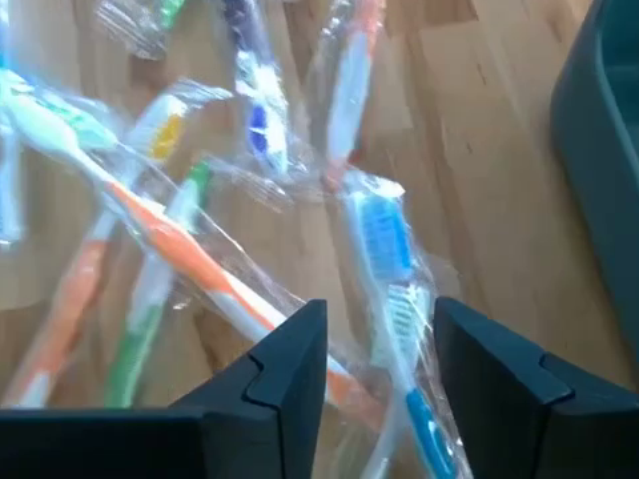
[request] Camera distance of point (x=463, y=143)?
[reply] 175 millimetres
[request] I want to know how far point (x=471, y=395) is from the camera.
[reply] 80 millimetres
[request] how far away is point (x=304, y=233) from the camera in this shot
[reply] 166 millimetres
